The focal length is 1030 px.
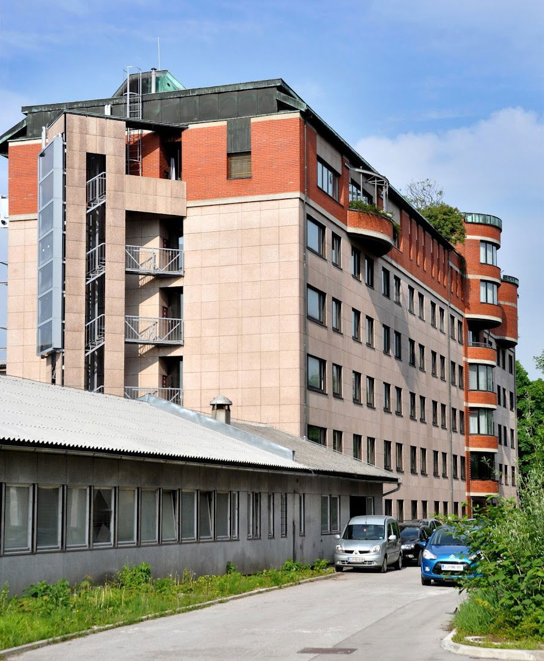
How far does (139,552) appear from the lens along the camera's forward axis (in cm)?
2392

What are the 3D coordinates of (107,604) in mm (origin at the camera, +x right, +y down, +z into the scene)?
(-3026, 5035, 18938)

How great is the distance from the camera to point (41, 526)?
20484 millimetres

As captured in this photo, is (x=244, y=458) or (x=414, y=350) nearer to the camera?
(x=244, y=458)

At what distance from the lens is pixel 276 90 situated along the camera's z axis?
147 feet

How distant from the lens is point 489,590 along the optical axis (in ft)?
51.8

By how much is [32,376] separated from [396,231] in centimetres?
2342

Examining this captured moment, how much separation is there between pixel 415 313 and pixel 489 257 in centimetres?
1589

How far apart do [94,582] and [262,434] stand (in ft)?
56.3

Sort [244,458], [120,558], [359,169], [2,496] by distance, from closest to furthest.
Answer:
1. [2,496]
2. [120,558]
3. [244,458]
4. [359,169]

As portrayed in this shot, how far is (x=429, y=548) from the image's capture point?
92.0ft

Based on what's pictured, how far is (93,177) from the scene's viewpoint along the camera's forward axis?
44.9 m

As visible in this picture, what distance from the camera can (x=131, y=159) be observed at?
46.9 m

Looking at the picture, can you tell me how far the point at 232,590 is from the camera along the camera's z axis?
23.8 meters

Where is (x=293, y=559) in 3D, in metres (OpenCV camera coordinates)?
(0.70, 7.54, 34.03)

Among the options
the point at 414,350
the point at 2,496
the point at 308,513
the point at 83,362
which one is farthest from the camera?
the point at 414,350

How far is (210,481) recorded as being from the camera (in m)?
27.8

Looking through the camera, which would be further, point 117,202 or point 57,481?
point 117,202

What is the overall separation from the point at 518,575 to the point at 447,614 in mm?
5489

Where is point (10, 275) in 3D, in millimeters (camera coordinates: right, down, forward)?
(-11733, -2478, 46188)

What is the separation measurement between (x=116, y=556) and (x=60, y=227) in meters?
23.1

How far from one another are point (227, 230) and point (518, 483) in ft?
96.3

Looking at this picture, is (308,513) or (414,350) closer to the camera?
(308,513)
